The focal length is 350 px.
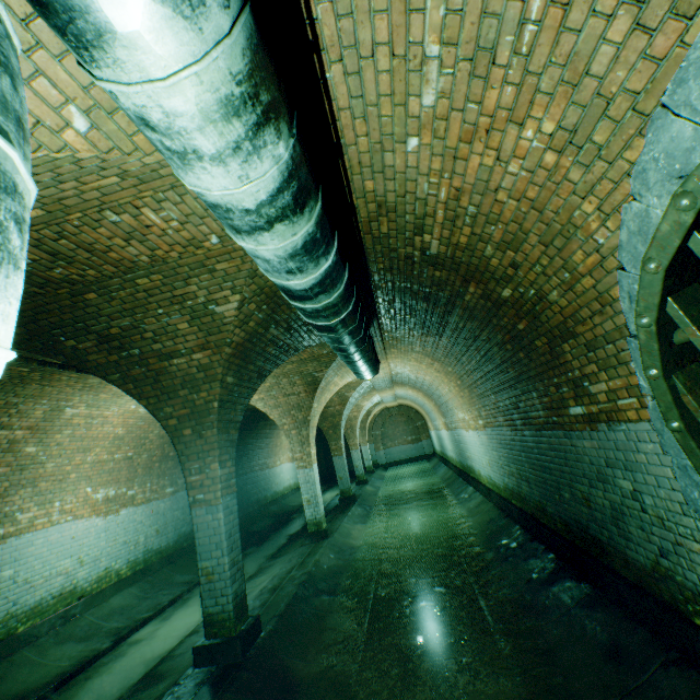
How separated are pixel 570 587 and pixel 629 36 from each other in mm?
5474

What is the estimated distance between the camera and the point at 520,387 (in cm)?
526

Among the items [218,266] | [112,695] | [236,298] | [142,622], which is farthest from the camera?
[142,622]

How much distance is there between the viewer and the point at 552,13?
1.59 meters

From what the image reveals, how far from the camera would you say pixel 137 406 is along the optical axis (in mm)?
8773

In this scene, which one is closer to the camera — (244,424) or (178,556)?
(178,556)

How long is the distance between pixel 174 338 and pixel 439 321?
13.6ft

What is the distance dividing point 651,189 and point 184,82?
81.3 inches

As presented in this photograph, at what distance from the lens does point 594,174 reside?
6.93 ft

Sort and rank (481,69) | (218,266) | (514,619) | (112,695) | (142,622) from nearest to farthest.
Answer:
1. (481,69)
2. (218,266)
3. (514,619)
4. (112,695)
5. (142,622)

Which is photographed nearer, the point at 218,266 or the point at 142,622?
the point at 218,266

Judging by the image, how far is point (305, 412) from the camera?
9.65 metres

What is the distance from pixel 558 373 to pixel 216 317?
4.08 meters

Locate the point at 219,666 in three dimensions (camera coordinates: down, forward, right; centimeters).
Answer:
(382, 423, -158)

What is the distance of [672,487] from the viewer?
2.72 m

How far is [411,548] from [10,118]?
31.2 feet

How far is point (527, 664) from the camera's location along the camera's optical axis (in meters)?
3.63

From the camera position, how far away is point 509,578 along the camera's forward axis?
215 inches

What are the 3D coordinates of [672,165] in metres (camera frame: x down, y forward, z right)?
(-0.82, 1.55, 1.43)

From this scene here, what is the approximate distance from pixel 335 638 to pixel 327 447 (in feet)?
82.0

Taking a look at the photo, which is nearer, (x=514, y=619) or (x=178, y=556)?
(x=514, y=619)

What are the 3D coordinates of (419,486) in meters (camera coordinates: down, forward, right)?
(6.67, 17.14, 3.40)

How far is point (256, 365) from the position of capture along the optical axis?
5.58 m
